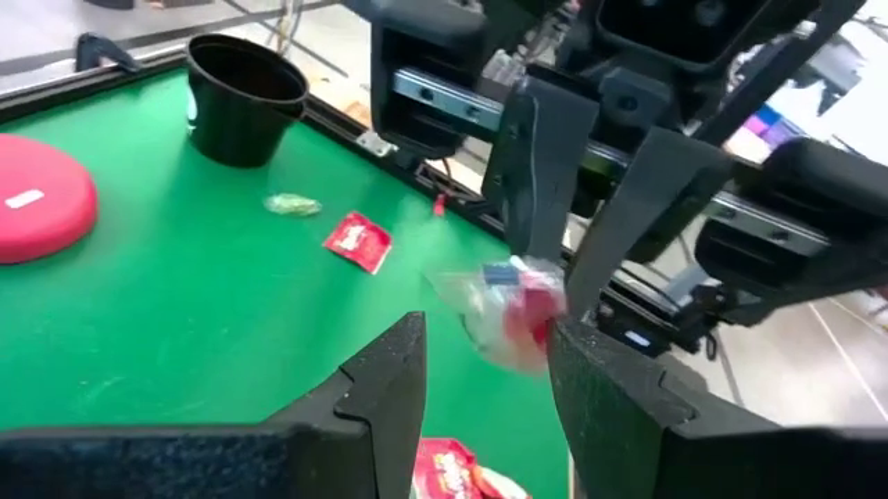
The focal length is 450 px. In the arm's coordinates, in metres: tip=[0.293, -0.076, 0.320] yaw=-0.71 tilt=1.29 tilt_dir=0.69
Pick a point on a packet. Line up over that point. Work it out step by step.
Packet: at (512, 308)
Spot straight below the gripper: below the image
Offset right in the image: about 0.007 m
Offset up in the image: about 0.010 m
Image right, in the arm's axes = (cos(yaw), sin(yaw)) = (cos(-0.71), sin(-0.71)) = (0.758, -0.652)
Image up, in the arm's axes = (-sin(yaw), cos(yaw)) = (0.652, 0.758)
Move = offset right * image right + offset up * image up = 0.007 * (0.758, -0.652) + 0.010 * (0.652, 0.758) = (0.012, 0.003) m
New position = tip + move = (0.293, -0.076) + (0.012, 0.003) = (0.305, -0.073) m
Length of the move = sqrt(0.012^2 + 0.003^2) = 0.012 m
Lined up before the move (within 0.02 m)? 0.012 < 0.02, so yes
